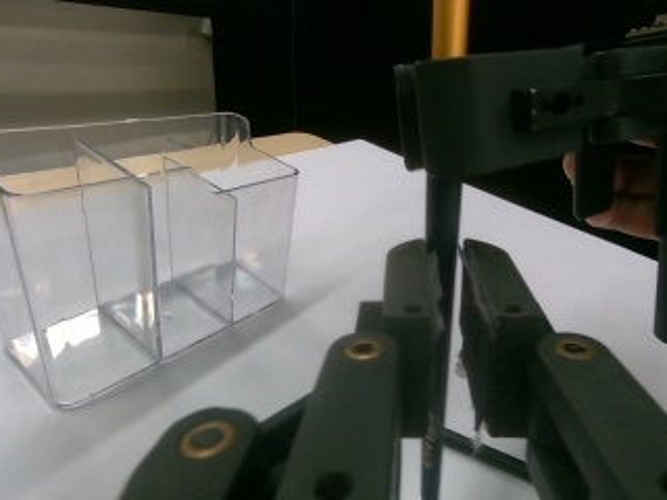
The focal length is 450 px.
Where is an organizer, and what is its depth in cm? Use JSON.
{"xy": [128, 213], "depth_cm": 17.2}
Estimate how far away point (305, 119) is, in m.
1.376
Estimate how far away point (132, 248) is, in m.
0.181
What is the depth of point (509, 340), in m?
0.064
